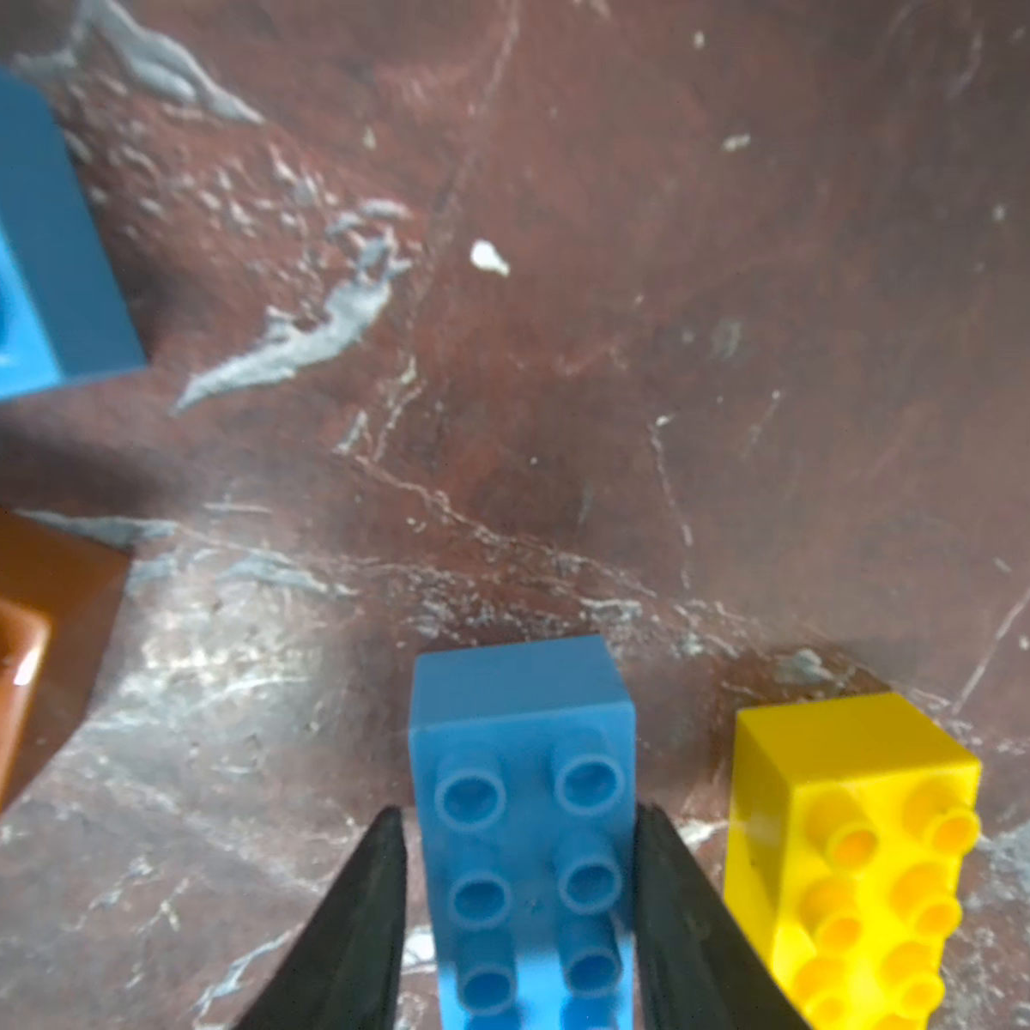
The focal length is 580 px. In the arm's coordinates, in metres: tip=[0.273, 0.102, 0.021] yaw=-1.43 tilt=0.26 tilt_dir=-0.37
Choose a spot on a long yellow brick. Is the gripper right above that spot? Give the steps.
Long yellow brick: at (859, 804)
Going straight down, the gripper lands at: (521, 836)
Offset right in the picture ≈ 0.053 m
Offset up in the picture ≈ 0.008 m
Picture right, in the arm's axes = (cos(yaw), sin(yaw)) = (cos(-1.43), sin(-1.43)) = (0.140, -0.990)
Picture up, in the arm's axes = (-sin(yaw), cos(yaw)) = (0.990, 0.140)
Move = offset right · picture right + offset up · picture up = 0.053 · (0.140, -0.990) + 0.008 · (0.990, 0.140) = (0.015, -0.051) m
Goal = tip + move = (0.273, 0.102) + (0.015, -0.051) = (0.288, 0.051) m
Length of the move = √(0.015² + (-0.051)²) = 0.053 m
Lined up (within 0.02 m)? 0.053 ≥ 0.02, so no
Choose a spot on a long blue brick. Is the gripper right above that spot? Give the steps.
Long blue brick: at (524, 705)
Going straight down, the gripper lands at: (521, 836)
Offset right in the picture ≈ 0.000 m
Offset up in the picture ≈ 0.026 m
Picture right, in the arm's axes = (cos(yaw), sin(yaw)) = (cos(-1.43), sin(-1.43)) = (0.140, -0.990)
Picture up, in the arm's axes = (-sin(yaw), cos(yaw)) = (0.990, 0.140)
Move = offset right · picture right + offset up · picture up = 0.000 · (0.140, -0.990) + 0.026 · (0.990, 0.140) = (0.026, 0.004) m
Goal = tip + move = (0.273, 0.102) + (0.026, 0.004) = (0.299, 0.106) m
Length of the move = √(0.026² + 0.004²) = 0.026 m
Lined up (within 0.02 m)? 0.026 ≥ 0.02, so no
